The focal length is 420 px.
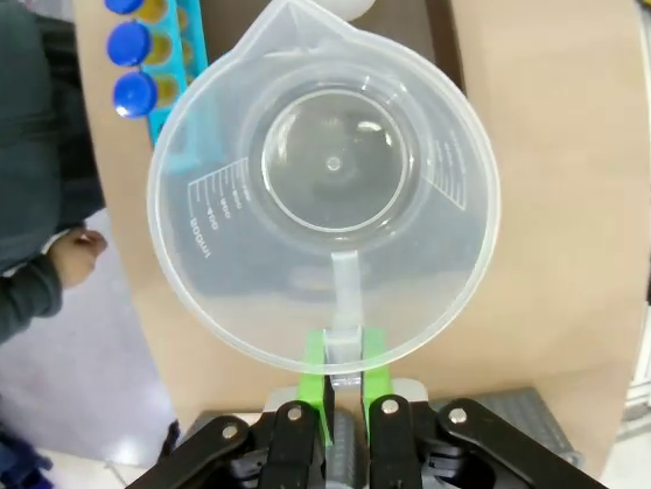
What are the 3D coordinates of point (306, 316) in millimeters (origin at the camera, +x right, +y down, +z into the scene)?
(-7, 25, 148)

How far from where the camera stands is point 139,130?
395 mm

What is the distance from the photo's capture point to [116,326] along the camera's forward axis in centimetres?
160.4

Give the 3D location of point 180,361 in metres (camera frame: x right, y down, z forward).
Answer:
(-0.174, 0.141, 0.476)

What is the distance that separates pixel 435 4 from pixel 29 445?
300.8 cm

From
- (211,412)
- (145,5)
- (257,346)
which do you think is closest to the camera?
(257,346)

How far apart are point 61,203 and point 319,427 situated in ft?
1.809

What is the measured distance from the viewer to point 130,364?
1.659 metres

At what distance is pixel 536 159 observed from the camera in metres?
0.369

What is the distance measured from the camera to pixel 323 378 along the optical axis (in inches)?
4.70

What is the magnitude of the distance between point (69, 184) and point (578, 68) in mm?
637

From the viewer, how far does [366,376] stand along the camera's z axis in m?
0.122

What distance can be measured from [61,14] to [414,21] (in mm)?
1520

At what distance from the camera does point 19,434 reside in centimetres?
200.0

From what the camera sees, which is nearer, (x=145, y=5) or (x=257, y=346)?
(x=257, y=346)

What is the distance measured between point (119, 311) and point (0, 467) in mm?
1547

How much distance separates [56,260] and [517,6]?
649 millimetres

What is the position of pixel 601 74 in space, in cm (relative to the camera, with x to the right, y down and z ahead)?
(27.6, -16.8, 33.4)

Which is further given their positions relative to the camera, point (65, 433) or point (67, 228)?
point (65, 433)

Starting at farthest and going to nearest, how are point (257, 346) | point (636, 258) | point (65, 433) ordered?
1. point (65, 433)
2. point (636, 258)
3. point (257, 346)

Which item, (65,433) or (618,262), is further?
(65,433)

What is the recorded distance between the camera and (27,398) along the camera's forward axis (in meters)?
1.856

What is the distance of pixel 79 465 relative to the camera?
1983 millimetres
